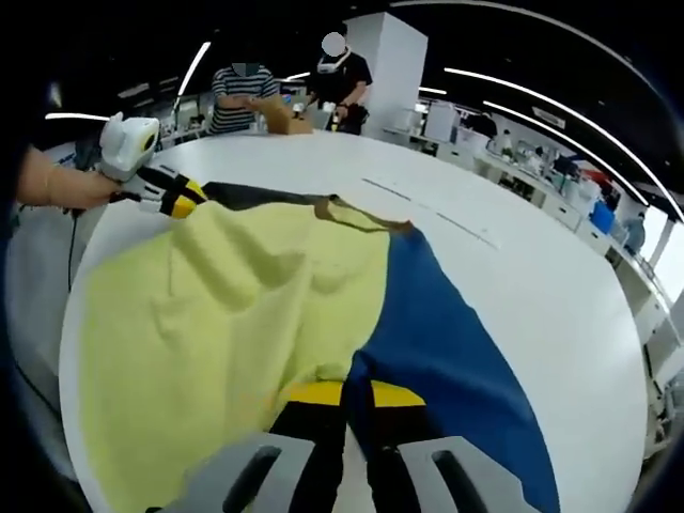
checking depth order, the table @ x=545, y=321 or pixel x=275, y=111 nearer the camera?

table @ x=545, y=321

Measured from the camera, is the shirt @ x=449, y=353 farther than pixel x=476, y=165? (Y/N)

N

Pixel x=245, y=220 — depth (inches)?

7.3

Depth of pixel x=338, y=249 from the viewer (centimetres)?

21.8

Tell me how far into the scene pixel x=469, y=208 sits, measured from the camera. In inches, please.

15.7

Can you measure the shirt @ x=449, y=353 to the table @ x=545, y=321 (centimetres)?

16.0

